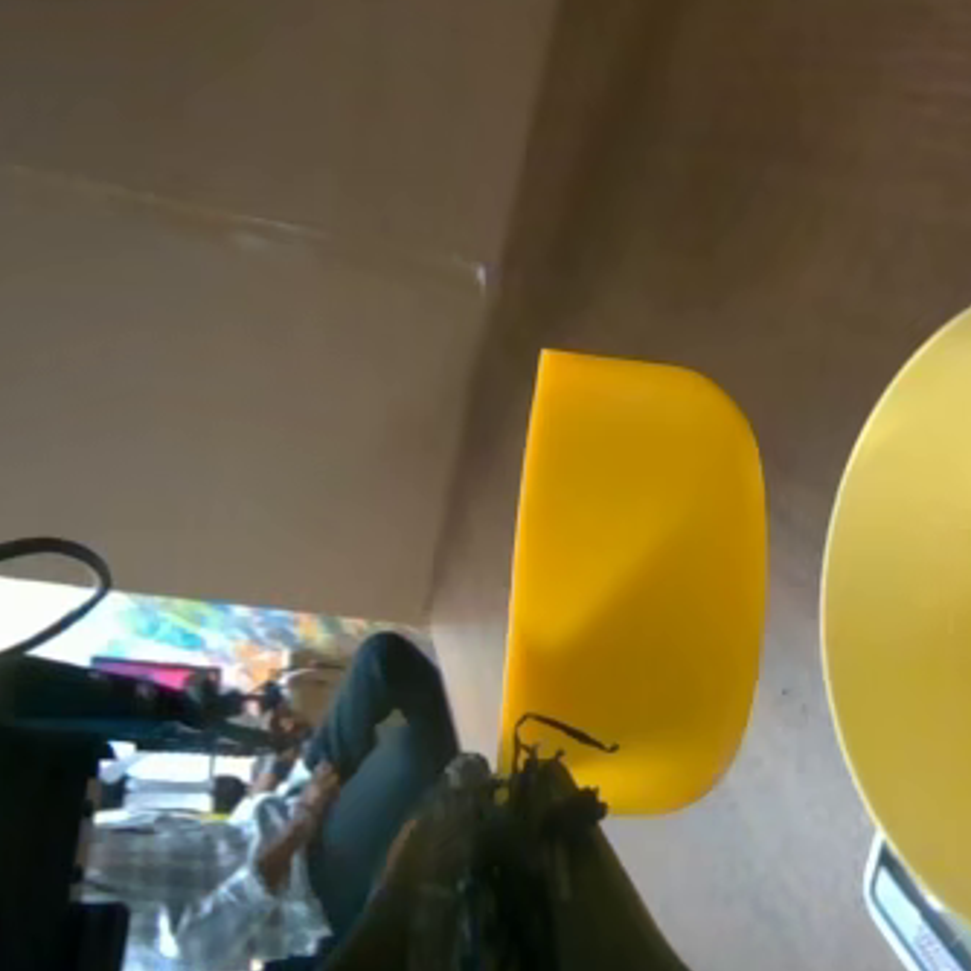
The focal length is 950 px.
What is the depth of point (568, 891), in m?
0.066
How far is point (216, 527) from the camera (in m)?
0.992
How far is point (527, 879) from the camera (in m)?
0.073
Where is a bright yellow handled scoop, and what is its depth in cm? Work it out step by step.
Position in the image: (638, 542)
Edge pixels: (621, 812), (658, 363)
Apparent span = sqrt((658 - 621)^2 + (812 - 363)^2) = 451 px
Real span ≈ 6.1 cm
Depth = focal length * real span / apparent span = 950 * 6.1 / 451 = 12.8 cm
